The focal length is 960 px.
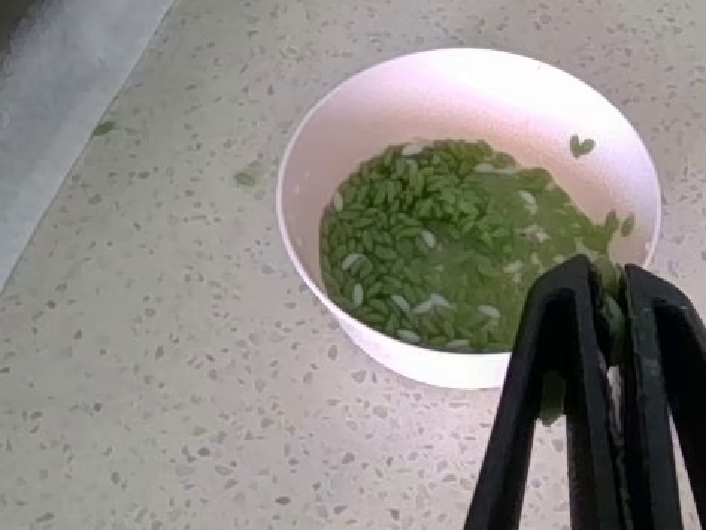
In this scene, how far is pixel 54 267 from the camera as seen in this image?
38.0cm

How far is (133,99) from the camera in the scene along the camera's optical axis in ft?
1.384

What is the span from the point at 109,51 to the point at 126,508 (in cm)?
20.1

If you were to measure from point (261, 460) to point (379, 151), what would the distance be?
0.122 metres

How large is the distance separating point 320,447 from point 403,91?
0.431ft

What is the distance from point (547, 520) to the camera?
0.302 metres

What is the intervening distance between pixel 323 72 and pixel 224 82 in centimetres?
4.1

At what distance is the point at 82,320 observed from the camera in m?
0.368

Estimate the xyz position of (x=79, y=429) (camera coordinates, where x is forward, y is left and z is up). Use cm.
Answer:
(34.5, 9.1, -5.7)

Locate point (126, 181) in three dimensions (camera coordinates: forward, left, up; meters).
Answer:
(0.400, 0.086, 0.032)

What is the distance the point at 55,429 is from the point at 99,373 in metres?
0.024

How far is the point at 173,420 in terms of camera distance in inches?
13.54

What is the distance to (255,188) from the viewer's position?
0.395 metres

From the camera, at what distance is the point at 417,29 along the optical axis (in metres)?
0.437

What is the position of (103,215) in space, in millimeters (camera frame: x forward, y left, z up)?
(391, 93, 18)

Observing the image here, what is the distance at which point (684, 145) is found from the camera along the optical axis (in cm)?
39.6

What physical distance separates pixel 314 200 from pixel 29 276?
111 mm

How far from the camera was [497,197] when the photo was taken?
358 millimetres
